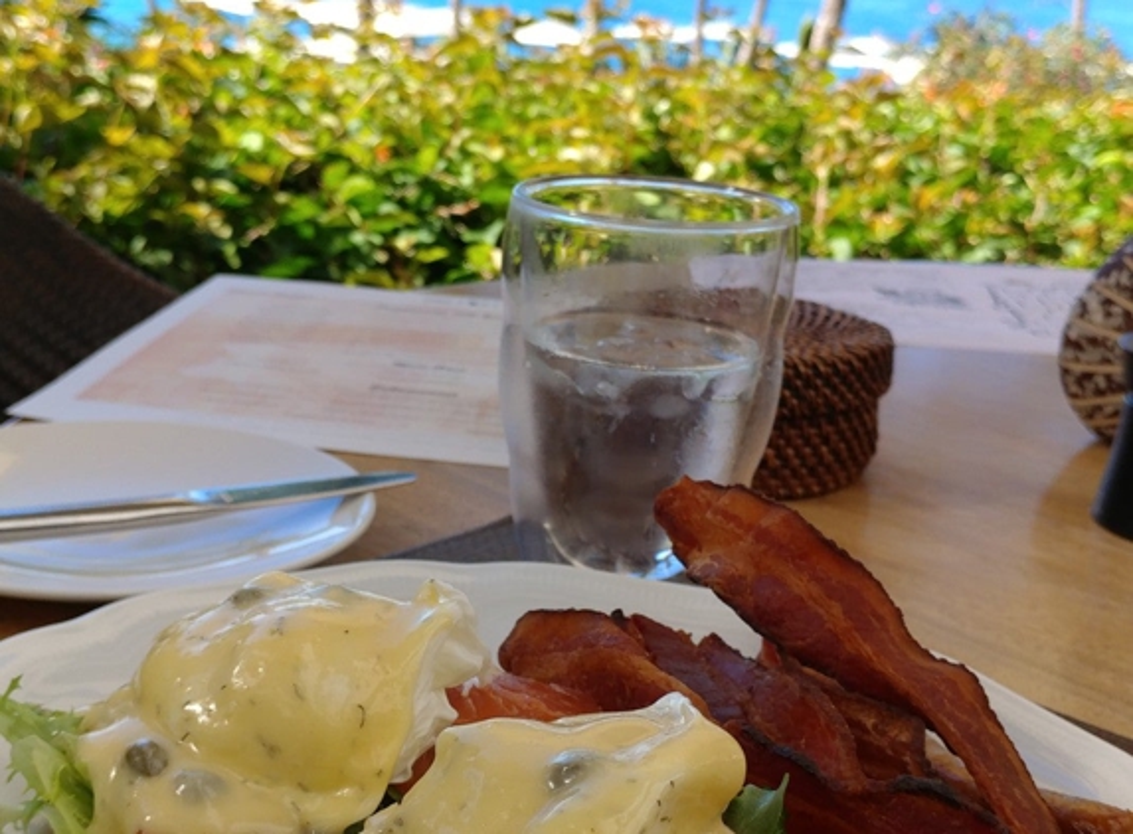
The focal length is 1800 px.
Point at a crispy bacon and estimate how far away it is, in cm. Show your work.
Position in the image: (588, 659)
Endpoints: (511, 633), (706, 706)
Size in the image = sqrt((706 - 511)^2 + (706 - 633)^2) = 208 px
Physical size: about 5.4 cm
Distance from the camera = focal length * physical size / size in the image = 1800 * 5.4 / 208 = 46.7 cm
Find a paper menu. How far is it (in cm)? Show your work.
Position in the image: (303, 370)
Endpoints: (14, 406), (493, 374)
Size in the image = sqrt((493 - 14)^2 + (406 - 374)^2) = 480 px
Physical size: about 19.1 cm
Distance from the camera = focal length * physical size / size in the image = 1800 * 19.1 / 480 = 71.6 cm
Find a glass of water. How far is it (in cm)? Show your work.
Position in the image: (635, 354)
Endpoints: (580, 564), (683, 180)
Size in the image = sqrt((683 - 580)^2 + (564 - 180)^2) = 398 px
Physical size: about 12.2 cm
Distance from the camera = focal length * physical size / size in the image = 1800 * 12.2 / 398 = 55.2 cm
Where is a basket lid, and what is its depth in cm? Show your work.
Position in the image: (833, 362)
Endpoints: (780, 394), (888, 331)
Size in the image = sqrt((888 - 780)^2 + (394 - 331)^2) = 125 px
Physical size: about 4.4 cm
Distance from the camera = focal length * physical size / size in the image = 1800 * 4.4 / 125 = 63.4 cm
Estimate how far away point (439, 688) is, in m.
0.434
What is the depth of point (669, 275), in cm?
54.5
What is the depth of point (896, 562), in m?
0.593
